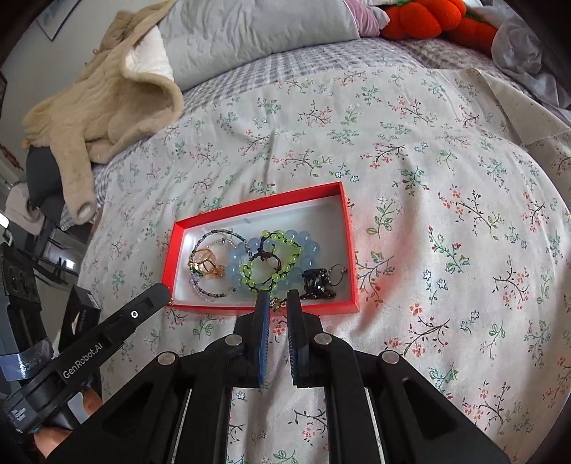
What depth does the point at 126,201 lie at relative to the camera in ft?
1.455

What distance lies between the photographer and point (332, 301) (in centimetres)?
13.9

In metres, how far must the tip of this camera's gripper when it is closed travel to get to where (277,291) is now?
0.026

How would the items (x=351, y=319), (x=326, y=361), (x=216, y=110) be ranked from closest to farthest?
(x=326, y=361) < (x=351, y=319) < (x=216, y=110)

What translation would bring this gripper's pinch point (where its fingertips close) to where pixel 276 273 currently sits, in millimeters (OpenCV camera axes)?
(-4, -14, 26)

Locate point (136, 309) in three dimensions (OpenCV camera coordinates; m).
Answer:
(-0.107, 0.051, 0.134)

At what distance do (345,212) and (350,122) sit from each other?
226 mm

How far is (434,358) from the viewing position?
0.414 ft

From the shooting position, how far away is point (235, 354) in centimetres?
7.3

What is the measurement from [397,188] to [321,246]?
0.114 m

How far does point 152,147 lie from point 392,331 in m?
0.563

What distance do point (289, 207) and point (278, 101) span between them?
10.04 inches

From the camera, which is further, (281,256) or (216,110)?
(216,110)

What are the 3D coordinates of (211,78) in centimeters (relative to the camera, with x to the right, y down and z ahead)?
(-22.3, -53.4, 55.0)

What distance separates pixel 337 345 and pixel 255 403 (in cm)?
15.2

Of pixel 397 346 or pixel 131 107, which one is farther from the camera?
pixel 131 107

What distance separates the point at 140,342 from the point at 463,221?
16.19 inches

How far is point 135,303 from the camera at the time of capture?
0.136m

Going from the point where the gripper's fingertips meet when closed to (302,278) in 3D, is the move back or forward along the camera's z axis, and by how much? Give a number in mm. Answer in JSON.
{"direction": "forward", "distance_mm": 27}

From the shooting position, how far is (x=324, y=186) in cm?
16.4

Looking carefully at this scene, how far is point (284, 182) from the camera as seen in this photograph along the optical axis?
0.255m

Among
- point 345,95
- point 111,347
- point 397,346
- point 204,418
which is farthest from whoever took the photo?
point 345,95

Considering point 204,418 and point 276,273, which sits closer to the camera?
point 204,418

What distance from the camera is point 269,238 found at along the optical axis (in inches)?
6.80

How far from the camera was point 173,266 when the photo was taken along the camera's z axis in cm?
21.1

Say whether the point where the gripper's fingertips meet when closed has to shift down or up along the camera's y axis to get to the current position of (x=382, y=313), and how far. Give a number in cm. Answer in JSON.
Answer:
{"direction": "down", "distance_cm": 2.2}

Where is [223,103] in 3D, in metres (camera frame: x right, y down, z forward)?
(-0.109, -0.270, 0.359)
